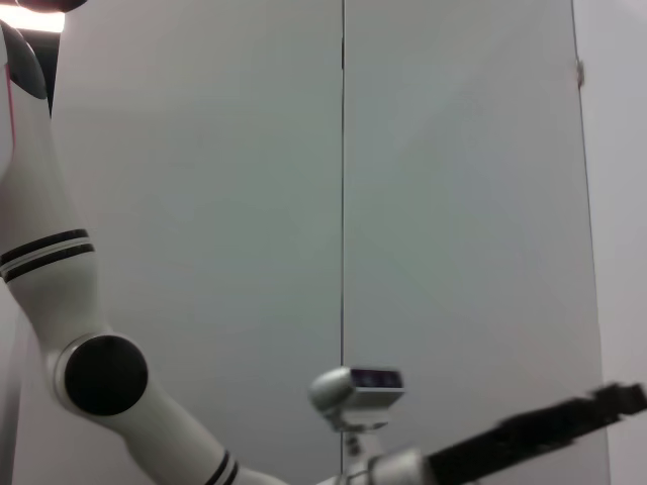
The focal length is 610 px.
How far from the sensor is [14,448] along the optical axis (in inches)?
28.40

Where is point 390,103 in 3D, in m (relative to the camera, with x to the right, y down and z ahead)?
(0.089, -0.207, 0.904)

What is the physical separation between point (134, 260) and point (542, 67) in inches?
26.73

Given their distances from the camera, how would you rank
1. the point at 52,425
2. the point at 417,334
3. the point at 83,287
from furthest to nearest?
the point at 417,334 > the point at 52,425 > the point at 83,287

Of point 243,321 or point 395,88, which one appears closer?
point 243,321

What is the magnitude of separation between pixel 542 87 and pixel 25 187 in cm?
77.5

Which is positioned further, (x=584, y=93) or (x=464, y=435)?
(x=584, y=93)

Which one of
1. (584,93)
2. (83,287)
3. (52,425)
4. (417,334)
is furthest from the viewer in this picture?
(584,93)

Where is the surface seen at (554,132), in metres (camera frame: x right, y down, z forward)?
(0.343, -0.170, 0.945)

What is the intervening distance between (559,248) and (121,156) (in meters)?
0.628

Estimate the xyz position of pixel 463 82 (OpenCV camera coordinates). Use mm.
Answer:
(202, -246, 935)

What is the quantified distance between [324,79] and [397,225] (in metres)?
0.240

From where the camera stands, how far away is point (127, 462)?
726mm

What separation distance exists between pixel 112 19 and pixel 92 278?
20.14 inches

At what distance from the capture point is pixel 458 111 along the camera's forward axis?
0.922 metres

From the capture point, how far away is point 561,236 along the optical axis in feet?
2.979

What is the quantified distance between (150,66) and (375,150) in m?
0.332

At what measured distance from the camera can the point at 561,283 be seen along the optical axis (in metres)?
0.891

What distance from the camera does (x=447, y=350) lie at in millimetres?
834

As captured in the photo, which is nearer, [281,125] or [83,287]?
[83,287]

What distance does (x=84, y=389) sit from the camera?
1.483ft

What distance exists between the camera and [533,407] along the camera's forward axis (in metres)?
0.838

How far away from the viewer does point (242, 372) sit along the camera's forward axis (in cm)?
77.2
